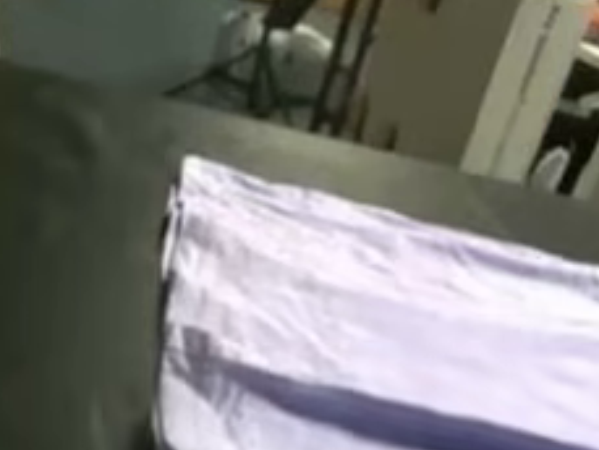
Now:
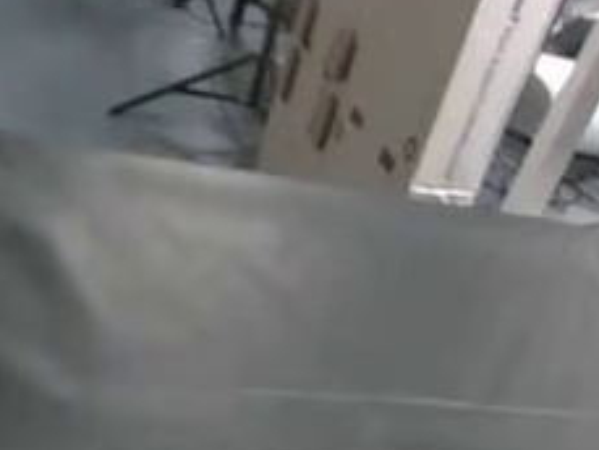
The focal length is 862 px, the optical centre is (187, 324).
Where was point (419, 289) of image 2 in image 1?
[331, 178]
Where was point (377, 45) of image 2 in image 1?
[413, 131]
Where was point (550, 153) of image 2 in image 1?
hidden
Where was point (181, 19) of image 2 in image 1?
[260, 131]
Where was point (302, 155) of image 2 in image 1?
hidden
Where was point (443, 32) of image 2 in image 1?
[462, 113]
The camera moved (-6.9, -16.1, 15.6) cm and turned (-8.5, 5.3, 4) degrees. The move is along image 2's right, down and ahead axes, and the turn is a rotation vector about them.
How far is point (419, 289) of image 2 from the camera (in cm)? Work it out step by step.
Match in image 1: (331, 178)
Lens distortion: small
Corrected for the turn = (331, 178) rotated by (8.5, -5.3, -4) degrees = (239, 37)
Disparity in y = 37 - 289 = -252 px
Pixels from centre = 37 - 324 = -287 px
Depth = (focal length * move down - pixels from centre * move ahead) / disparity = (862 * (-16.1) - (-287) * 15.6) / (-252) = (-13878.2 - (-4477.2)) / (-252) = -9401 / (-252) = 37.3 cm
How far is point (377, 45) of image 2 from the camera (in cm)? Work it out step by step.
Match in image 1: (413, 131)
Lens distortion: small
Corrected for the turn = (413, 131) rotated by (8.5, -5.3, -4) degrees = (319, -17)
Disparity in y = -17 - 45 = -62 px
Pixels from centre = -17 - 324 = -341 px
Depth = (focal length * move down - pixels from centre * move ahead) / disparity = (862 * (-16.1) - (-341) * 15.6) / (-62) = (-13878.2 - (-5319.6)) / (-62) = -8558.6 / (-62) = 138.0 cm
